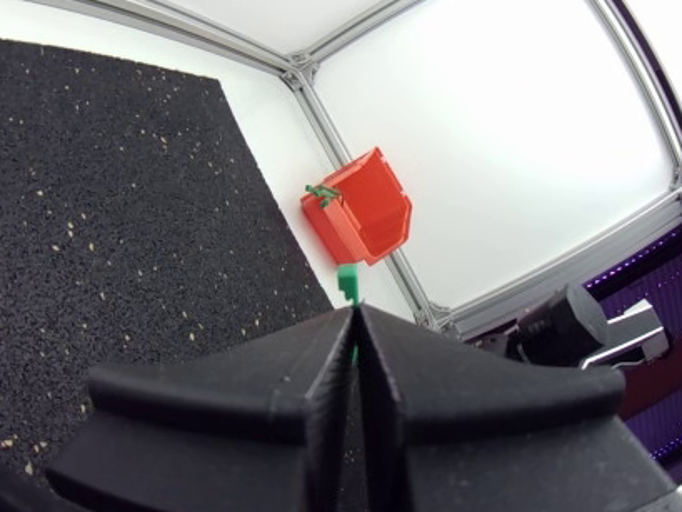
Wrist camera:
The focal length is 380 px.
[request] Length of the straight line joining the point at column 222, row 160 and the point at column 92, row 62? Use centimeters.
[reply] 20.6 centimetres
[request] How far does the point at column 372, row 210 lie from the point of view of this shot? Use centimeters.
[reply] 75.8 centimetres
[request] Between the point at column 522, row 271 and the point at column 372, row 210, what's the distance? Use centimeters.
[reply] 38.8 centimetres
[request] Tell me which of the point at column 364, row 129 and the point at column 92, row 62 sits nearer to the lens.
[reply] the point at column 92, row 62
